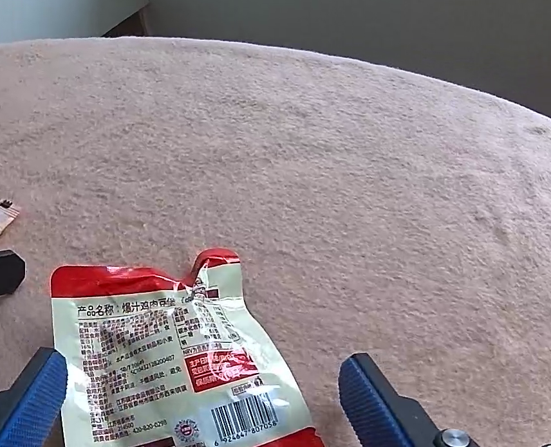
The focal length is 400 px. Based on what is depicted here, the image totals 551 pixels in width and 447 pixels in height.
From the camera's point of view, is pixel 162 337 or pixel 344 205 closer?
pixel 162 337

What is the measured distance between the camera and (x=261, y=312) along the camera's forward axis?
0.468 ft

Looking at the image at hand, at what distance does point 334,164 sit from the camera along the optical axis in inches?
7.60

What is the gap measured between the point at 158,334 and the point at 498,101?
0.852ft

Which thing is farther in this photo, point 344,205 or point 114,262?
point 344,205

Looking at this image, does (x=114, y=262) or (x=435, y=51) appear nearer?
(x=114, y=262)

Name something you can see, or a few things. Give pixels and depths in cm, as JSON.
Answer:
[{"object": "red pouch", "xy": [188, 396], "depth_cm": 10.8}]

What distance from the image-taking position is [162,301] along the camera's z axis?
13.4 centimetres

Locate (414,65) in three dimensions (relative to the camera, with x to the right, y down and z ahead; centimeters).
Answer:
(26.4, -28.8, 65.8)

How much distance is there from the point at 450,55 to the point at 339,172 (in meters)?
0.586

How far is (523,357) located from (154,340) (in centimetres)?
14.1

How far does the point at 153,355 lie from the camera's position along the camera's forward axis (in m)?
0.115

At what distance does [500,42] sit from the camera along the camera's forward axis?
0.559 metres

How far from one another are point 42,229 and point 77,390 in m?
0.091

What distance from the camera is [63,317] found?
0.398ft

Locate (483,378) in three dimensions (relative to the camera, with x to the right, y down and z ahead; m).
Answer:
(0.080, 0.055, 0.126)

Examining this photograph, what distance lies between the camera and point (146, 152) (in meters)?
0.199

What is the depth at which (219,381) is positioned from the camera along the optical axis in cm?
11.2
